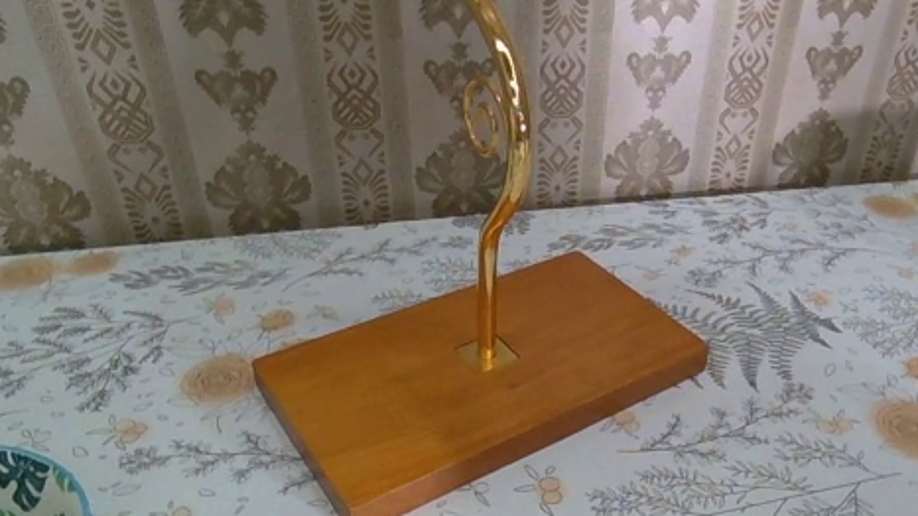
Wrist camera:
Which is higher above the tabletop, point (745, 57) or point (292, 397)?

Point (745, 57)

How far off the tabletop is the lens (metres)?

About 0.268 m

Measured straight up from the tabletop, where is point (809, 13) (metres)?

About 0.130 m

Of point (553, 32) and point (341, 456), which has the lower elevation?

Point (341, 456)

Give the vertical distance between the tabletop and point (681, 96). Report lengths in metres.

About 0.073 m

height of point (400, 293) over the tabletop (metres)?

About 0.000 m

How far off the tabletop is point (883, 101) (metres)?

About 0.062 m

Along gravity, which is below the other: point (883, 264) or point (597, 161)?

Point (883, 264)

